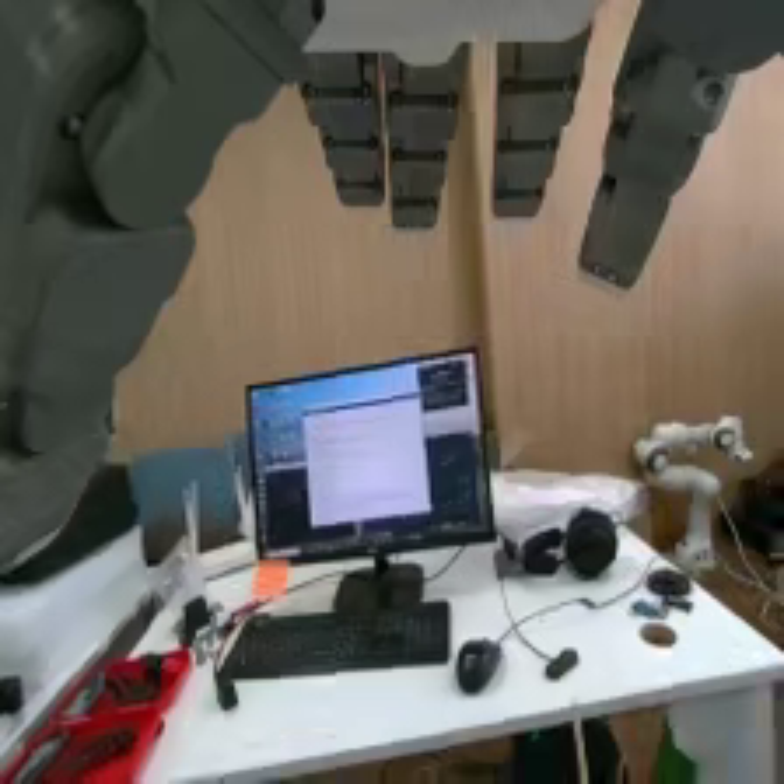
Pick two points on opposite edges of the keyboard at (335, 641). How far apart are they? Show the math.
Real size ~ 44.1 cm
Edge pixels: (231, 650), (450, 632)
Apparent size = sqrt((450 - 231)**2 + (650 - 632)**2) = 220 px
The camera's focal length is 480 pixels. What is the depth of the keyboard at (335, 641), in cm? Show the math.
Depth = focal length * real size / apparent size = 480 * 44.1 / 220 = 96.2 cm
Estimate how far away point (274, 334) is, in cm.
280.9
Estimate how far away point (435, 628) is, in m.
0.926
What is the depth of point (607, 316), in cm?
264.9
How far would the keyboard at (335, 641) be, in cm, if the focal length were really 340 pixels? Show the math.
Depth = focal length * real size / apparent size = 340 * 44.1 / 220 = 68.2 cm
